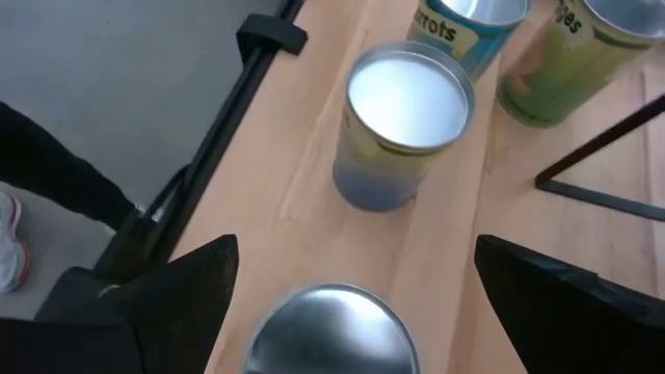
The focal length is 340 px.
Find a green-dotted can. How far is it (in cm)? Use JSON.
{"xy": [596, 36], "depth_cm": 21.2}
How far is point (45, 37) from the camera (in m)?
1.33
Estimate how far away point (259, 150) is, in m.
0.26
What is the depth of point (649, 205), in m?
0.27
